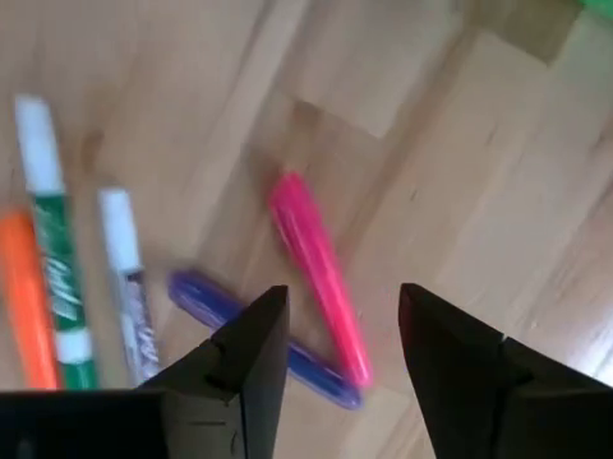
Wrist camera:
Depth of the surface at 416,430 from the viewer? Reply in plain English.
Answer: From the look of it, the surface at 416,430 is 7.0 inches from the camera.
Depth to the surface at 570,160, please. Reply in plain English.
Answer: Along the camera's viewing axis, the surface at 570,160 is 6.3 inches out.
Camera-to-surface at 155,87 range? Reply in plain English.
Answer: The camera depth at the surface at 155,87 is 5.4 inches.
What's the depth of the surface at 480,119 in this frame? Reply in plain English.
Answer: The distance from the camera to the surface at 480,119 comes out to 6.0 inches.
Where along the depth axis is the surface at 367,333, counting from the camera? Reply in plain English.
Answer: Looking through the camera, the surface at 367,333 is about 6.5 inches away.
How far away from the viewer does the surface at 231,256 sit? Reply in plain English.
Answer: Relative to the camera, the surface at 231,256 sits at a depth of 6.0 inches.
How far into the scene is the surface at 591,89, counting from the camera? Reply in plain English.
Answer: The camera sees the surface at 591,89 at a depth of 6.1 inches.
